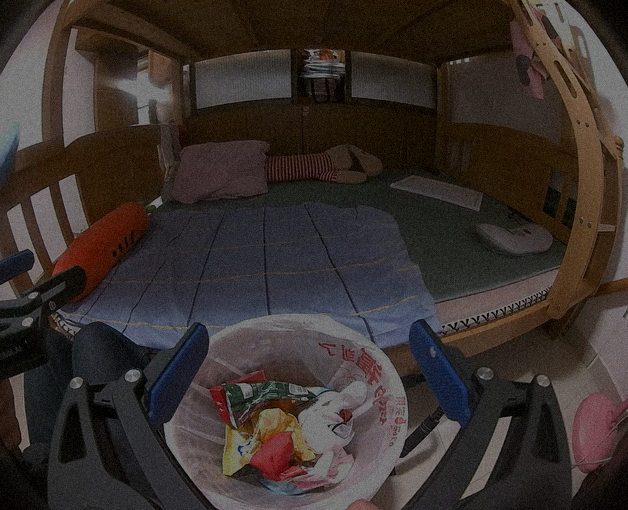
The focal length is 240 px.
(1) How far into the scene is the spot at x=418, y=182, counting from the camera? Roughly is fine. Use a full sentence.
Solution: The distance between the lens and the spot at x=418, y=182 is 131 cm.
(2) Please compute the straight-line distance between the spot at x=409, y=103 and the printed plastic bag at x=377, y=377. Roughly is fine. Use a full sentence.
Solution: The direct distance between the spot at x=409, y=103 and the printed plastic bag at x=377, y=377 works out to 192 cm.
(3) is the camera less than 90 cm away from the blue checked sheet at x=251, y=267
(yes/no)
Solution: Yes.
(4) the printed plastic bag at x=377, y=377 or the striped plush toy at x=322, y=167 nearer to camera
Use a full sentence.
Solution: Comparing the printed plastic bag at x=377, y=377 and the striped plush toy at x=322, y=167, the smaller distance from the camera belongs to the printed plastic bag.
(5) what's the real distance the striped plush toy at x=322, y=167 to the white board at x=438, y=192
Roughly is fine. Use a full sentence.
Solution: In the real scene, the striped plush toy at x=322, y=167 and the white board at x=438, y=192 are separated by 66 cm, point to point.
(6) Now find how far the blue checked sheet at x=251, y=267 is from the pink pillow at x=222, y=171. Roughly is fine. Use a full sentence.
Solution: Going straight from the pink pillow at x=222, y=171 to the blue checked sheet at x=251, y=267 covers 75 cm.
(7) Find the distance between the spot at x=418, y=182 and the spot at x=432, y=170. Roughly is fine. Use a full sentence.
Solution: The spot at x=418, y=182 and the spot at x=432, y=170 sit about 44 cm from each other.
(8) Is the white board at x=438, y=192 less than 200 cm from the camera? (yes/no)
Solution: Yes.
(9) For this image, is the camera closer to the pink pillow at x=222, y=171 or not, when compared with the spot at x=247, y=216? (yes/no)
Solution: No.
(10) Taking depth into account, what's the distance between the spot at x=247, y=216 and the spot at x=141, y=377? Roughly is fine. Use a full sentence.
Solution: The actual distance between the spot at x=247, y=216 and the spot at x=141, y=377 is close to 85 cm.
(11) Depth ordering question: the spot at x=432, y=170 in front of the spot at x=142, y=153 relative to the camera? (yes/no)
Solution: No.
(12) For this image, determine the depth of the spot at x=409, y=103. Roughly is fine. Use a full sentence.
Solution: The range from the camera to the spot at x=409, y=103 is 148 cm.
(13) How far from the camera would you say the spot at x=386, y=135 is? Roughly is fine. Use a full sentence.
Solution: The spot at x=386, y=135 lies at roughly 155 cm from the camera.
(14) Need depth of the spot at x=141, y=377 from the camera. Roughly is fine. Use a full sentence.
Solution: Looking through the camera, the spot at x=141, y=377 is about 6 cm away.
